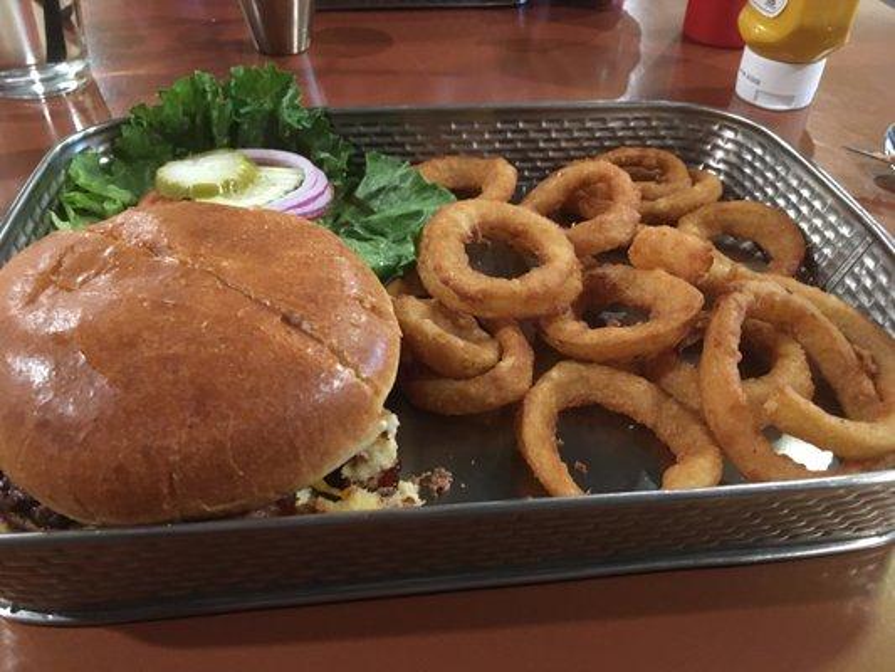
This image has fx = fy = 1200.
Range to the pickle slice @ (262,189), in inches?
18.1 inches
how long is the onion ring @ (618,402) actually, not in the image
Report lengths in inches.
2.6 inches
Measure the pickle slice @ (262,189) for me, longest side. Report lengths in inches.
1.6 inches
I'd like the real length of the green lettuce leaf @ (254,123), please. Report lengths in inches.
5.9 inches
